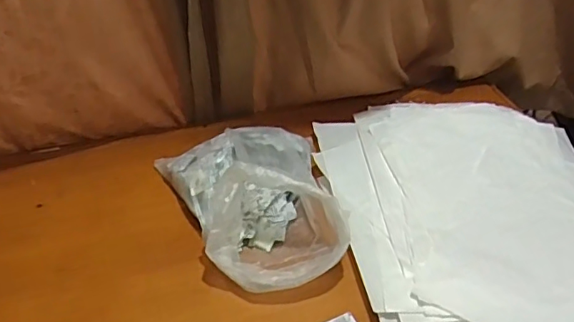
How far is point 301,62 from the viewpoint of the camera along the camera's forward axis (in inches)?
32.11

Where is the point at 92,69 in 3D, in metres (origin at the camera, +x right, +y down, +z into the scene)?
(-0.254, -0.120, 0.703)

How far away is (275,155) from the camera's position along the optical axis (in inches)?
27.55

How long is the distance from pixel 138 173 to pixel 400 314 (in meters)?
0.400

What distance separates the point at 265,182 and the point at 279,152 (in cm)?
9.6

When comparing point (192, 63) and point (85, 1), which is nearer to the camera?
point (85, 1)

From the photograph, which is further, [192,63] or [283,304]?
[192,63]

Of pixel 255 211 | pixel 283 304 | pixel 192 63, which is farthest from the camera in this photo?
pixel 192 63

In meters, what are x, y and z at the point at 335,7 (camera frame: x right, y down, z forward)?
(0.067, -0.210, 0.735)

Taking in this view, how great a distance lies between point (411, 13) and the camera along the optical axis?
2.599 feet

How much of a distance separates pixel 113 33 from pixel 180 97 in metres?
0.164

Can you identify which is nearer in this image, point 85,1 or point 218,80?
point 85,1

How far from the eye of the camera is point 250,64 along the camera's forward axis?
0.816 m

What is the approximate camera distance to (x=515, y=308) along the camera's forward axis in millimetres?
574

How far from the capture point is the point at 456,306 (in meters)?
0.578

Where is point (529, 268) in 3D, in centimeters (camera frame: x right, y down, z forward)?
(28.3, 12.6, 63.0)

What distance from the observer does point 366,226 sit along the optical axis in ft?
2.235

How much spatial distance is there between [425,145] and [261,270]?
314mm

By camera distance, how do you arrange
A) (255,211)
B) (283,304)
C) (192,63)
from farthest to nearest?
(192,63)
(255,211)
(283,304)

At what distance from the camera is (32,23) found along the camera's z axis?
62.8 cm

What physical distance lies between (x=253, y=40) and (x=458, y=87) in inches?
15.09

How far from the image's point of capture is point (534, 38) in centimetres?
93.4

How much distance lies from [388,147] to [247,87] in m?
0.241
